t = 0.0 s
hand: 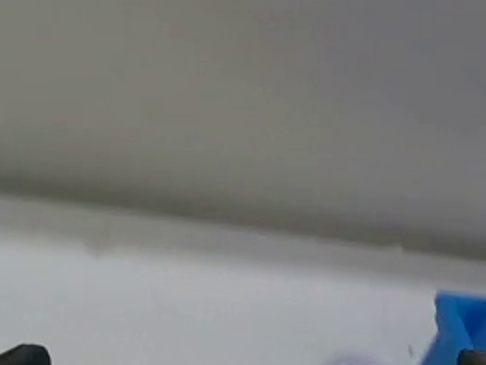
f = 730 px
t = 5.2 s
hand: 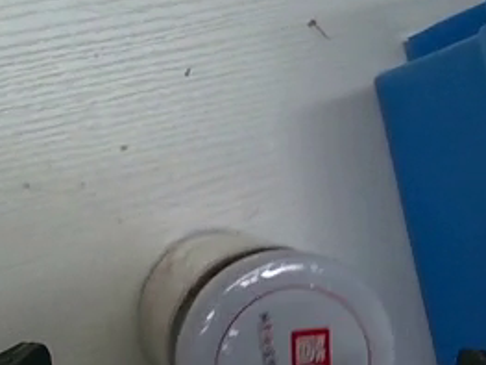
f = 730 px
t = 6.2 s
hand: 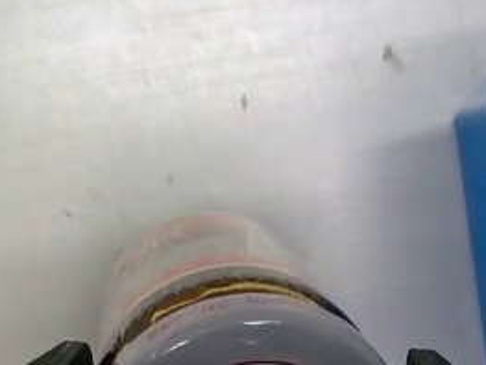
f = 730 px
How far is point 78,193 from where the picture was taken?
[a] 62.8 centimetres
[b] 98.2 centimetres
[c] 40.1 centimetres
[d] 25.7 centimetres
d

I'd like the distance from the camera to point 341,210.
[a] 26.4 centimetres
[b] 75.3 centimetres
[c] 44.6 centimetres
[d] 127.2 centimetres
a

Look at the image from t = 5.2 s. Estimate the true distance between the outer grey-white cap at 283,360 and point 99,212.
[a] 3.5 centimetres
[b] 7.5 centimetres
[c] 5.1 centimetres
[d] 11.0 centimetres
d

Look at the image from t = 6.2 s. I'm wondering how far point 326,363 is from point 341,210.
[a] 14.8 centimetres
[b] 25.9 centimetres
a

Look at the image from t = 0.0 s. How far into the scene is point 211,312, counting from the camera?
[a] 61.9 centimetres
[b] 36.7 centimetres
a

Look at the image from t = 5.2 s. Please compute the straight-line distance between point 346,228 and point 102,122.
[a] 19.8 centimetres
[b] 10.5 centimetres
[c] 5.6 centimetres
b

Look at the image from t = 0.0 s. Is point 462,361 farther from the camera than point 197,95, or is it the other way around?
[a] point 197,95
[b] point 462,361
a

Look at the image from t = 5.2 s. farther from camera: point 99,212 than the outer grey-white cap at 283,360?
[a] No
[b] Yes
b

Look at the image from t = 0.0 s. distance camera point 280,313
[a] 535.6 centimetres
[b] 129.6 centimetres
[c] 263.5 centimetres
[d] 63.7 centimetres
d

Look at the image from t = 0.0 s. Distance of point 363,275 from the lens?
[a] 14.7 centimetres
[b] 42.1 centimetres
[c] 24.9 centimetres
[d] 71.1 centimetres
d

